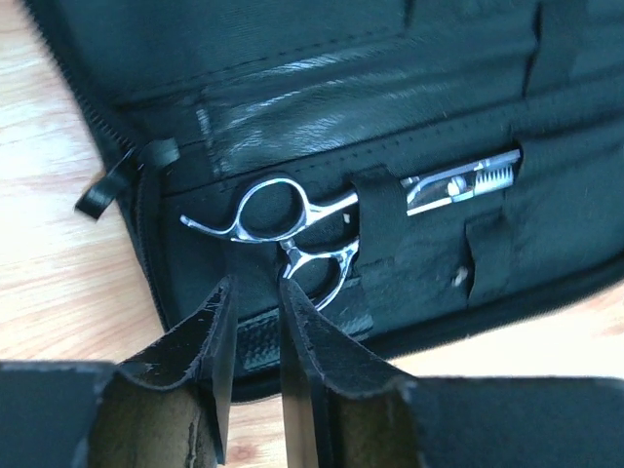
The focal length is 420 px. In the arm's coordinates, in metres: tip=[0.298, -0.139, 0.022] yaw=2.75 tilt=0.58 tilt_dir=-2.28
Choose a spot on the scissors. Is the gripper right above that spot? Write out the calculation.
Scissors: pixel (450, 185)
Spot straight below the gripper: (253, 276)
Offset right in the picture ≈ 0.075 m
Offset up in the picture ≈ 0.033 m
Picture right, in the arm's axes = (cos(yaw), sin(yaw)) = (cos(2.75), sin(2.75)) = (-0.924, 0.382)
Picture up, in the arm's axes = (-sin(yaw), cos(yaw)) = (-0.382, -0.924)
Move = offset right · picture right + offset up · picture up = 0.075 · (-0.924, 0.382) + 0.033 · (-0.382, -0.924) = (-0.082, -0.002) m
New position = tip + move = (0.298, -0.139) + (-0.082, -0.002) = (0.216, -0.141) m
Length of the move = √((-0.082)² + (-0.002)²) = 0.082 m
Lined up (within 0.02 m)? 0.082 ≥ 0.02, so no
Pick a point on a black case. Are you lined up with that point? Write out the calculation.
Black case: pixel (341, 93)
Spot straight below the gripper: (253, 276)
Offset right in the picture ≈ 0.028 m
Offset up in the picture ≈ 0.065 m
Picture right, in the arm's axes = (cos(yaw), sin(yaw)) = (cos(2.75), sin(2.75)) = (-0.924, 0.382)
Picture up, in the arm's axes = (-sin(yaw), cos(yaw)) = (-0.382, -0.924)
Move = offset right · picture right + offset up · picture up = 0.028 · (-0.924, 0.382) + 0.065 · (-0.382, -0.924) = (-0.051, -0.049) m
New position = tip + move = (0.298, -0.139) + (-0.051, -0.049) = (0.247, -0.188) m
Length of the move = √((-0.051)² + (-0.049)²) = 0.071 m
Lined up (within 0.02 m)? 0.071 ≥ 0.02, so no
